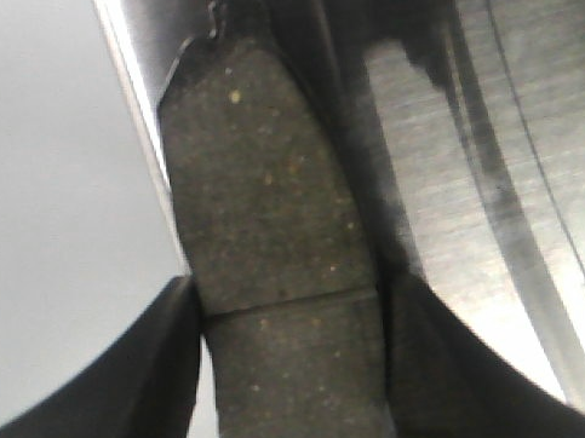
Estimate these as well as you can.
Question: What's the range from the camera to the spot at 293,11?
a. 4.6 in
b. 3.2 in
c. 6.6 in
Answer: a.

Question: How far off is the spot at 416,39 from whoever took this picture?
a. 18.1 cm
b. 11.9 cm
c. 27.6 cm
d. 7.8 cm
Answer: b.

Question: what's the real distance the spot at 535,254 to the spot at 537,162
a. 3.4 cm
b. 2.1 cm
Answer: b.

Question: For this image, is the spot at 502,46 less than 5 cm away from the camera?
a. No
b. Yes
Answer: a.

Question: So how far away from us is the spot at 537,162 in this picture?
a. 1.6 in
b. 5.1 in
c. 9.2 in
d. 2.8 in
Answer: b.

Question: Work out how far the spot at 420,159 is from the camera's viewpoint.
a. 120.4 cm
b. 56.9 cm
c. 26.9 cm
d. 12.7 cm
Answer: d.

